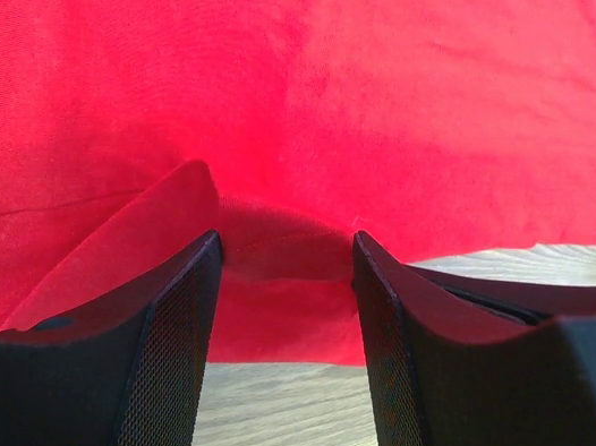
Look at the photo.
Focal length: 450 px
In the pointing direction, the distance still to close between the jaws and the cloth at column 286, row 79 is 0.084 metres.
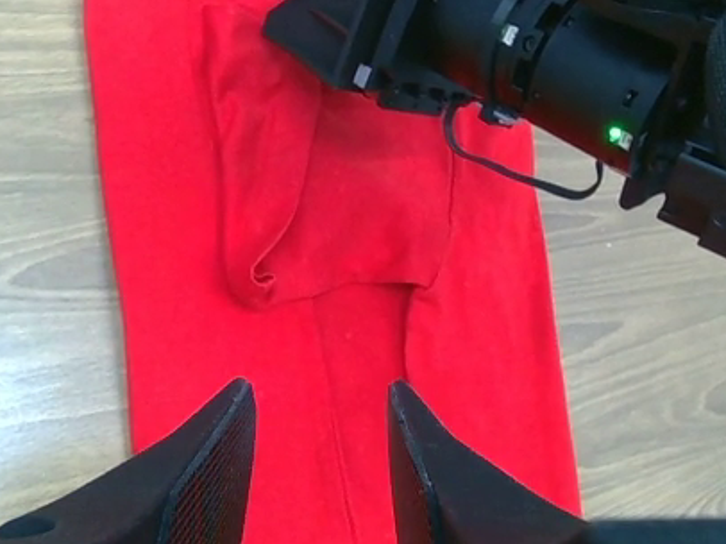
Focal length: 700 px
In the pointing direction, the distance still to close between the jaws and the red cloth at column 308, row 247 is 0.181 metres.
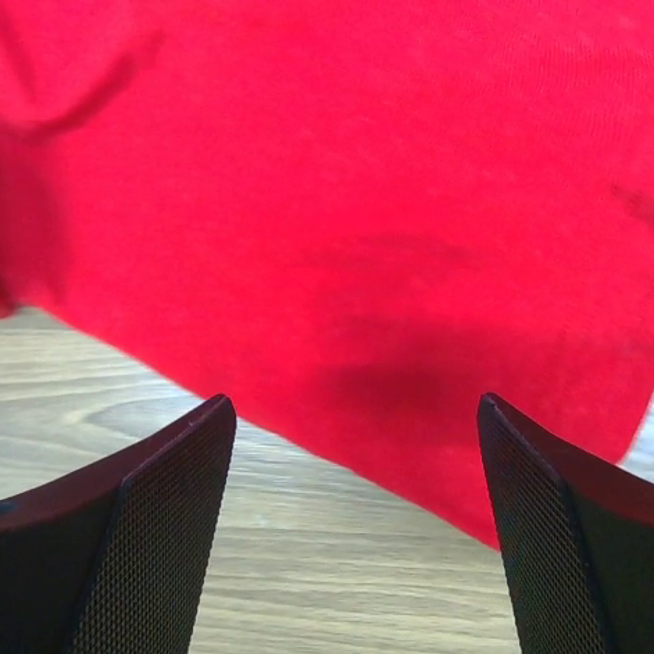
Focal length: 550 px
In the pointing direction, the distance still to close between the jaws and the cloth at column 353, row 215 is 0.064 metres.
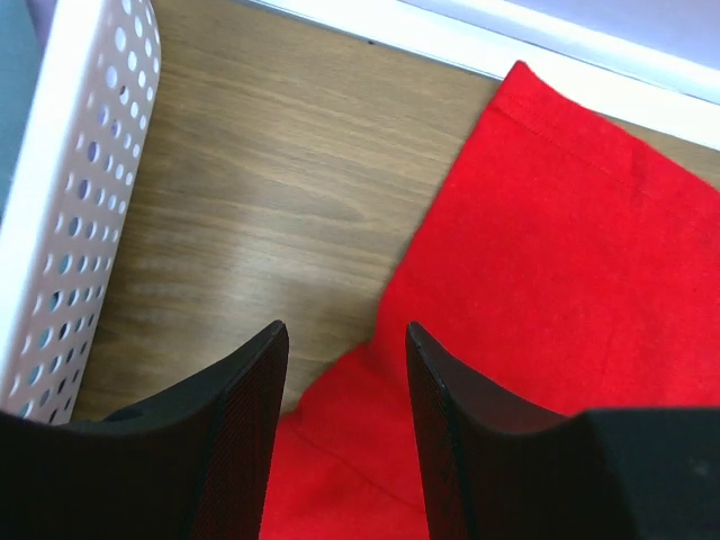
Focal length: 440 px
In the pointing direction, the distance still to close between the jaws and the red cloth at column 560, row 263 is 0.044 metres.
